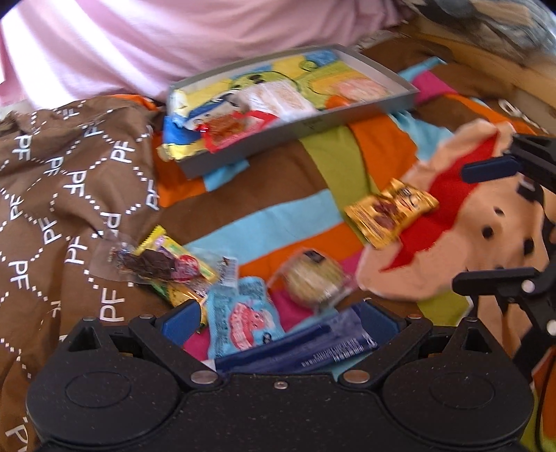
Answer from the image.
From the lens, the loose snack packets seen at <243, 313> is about 21.0 cm away.
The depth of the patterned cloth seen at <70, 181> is 21.1 cm.
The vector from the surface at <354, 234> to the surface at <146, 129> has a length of 28.9 cm.
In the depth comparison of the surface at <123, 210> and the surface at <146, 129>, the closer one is the surface at <123, 210>.
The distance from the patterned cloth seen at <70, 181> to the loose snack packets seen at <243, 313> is 23.7 cm.
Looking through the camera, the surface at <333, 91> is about 34.4 cm away.
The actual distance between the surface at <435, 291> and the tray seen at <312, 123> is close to 22.7 cm.
